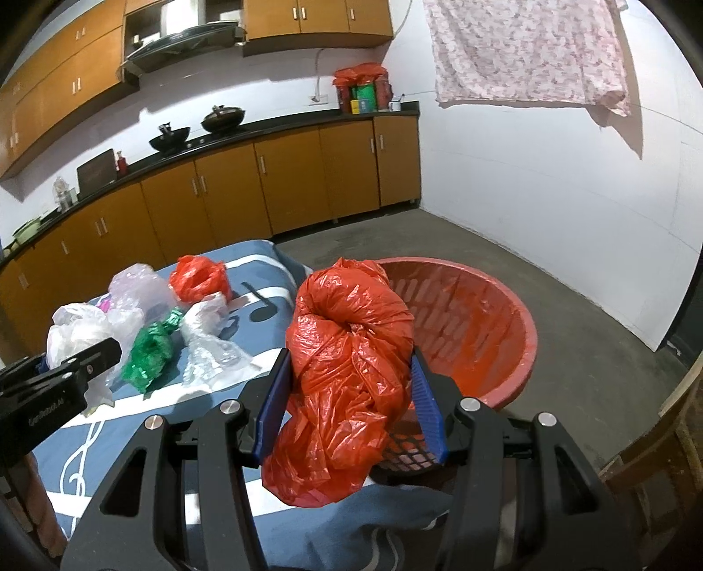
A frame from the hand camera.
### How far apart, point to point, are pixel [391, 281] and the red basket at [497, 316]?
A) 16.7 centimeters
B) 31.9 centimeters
A)

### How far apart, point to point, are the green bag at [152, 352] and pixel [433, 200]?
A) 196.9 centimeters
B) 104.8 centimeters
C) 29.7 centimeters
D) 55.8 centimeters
A)

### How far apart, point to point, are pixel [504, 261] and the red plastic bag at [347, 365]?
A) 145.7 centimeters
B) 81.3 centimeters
A)

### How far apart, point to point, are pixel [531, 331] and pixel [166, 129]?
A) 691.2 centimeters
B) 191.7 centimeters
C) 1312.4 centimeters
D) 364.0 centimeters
B)

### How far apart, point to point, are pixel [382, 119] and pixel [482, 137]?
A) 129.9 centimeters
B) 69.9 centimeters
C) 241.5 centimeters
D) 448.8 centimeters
B)

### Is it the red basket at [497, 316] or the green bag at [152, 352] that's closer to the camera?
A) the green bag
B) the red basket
A)

